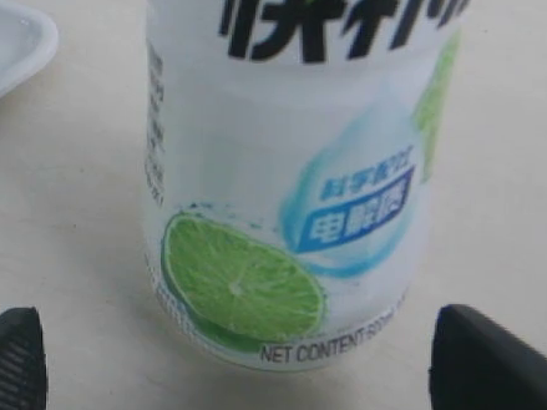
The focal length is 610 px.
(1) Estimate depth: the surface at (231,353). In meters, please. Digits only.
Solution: 0.140
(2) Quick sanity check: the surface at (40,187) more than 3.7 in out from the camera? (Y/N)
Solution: Y
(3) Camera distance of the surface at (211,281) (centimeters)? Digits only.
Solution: 12.5
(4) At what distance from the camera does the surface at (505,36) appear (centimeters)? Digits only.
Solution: 26.8
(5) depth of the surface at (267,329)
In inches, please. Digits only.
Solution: 5.1
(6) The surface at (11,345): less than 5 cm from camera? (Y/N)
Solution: N
